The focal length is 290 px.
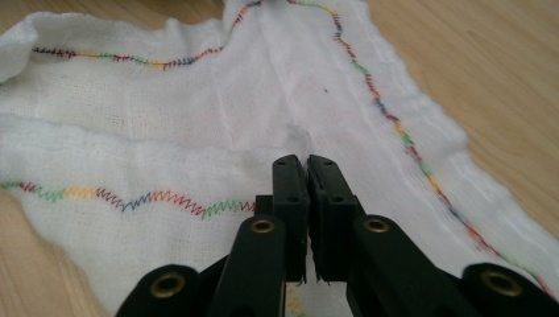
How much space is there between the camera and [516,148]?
6.61 inches

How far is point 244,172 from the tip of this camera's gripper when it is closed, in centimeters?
3.5

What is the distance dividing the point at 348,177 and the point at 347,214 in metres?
0.07

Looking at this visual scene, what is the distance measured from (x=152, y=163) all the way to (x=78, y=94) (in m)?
0.06

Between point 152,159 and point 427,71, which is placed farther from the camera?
point 427,71

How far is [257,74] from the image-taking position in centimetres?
17.2

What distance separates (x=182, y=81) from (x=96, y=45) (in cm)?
5.3

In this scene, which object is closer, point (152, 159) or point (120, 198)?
point (120, 198)

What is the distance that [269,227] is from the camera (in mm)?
69

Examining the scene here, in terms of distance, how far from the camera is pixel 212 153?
0.460 feet

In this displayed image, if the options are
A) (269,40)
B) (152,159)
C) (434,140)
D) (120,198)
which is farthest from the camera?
(269,40)

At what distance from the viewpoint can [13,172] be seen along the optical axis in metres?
0.11

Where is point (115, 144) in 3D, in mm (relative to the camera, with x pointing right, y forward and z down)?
(-74, 129, -6)

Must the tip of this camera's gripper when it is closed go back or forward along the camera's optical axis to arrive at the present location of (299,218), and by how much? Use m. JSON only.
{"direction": "back", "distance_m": 0.037}

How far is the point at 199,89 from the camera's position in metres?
0.17

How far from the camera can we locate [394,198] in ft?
0.44

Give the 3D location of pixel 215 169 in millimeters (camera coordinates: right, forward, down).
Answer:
(-30, 135, 5)

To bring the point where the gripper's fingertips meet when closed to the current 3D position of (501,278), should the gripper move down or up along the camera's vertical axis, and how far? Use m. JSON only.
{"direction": "down", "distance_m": 0.016}

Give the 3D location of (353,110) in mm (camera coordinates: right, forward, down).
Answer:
(44, 167, -28)

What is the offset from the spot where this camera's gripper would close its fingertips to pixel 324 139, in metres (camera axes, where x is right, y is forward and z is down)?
(0.016, 0.044, -0.017)

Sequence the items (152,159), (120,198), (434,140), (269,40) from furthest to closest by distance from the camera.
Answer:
(269,40)
(434,140)
(152,159)
(120,198)

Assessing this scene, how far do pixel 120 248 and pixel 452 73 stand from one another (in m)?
0.21

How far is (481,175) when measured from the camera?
152 mm

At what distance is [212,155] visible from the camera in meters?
0.14

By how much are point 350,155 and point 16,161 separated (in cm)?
14.6

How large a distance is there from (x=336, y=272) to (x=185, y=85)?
0.441ft
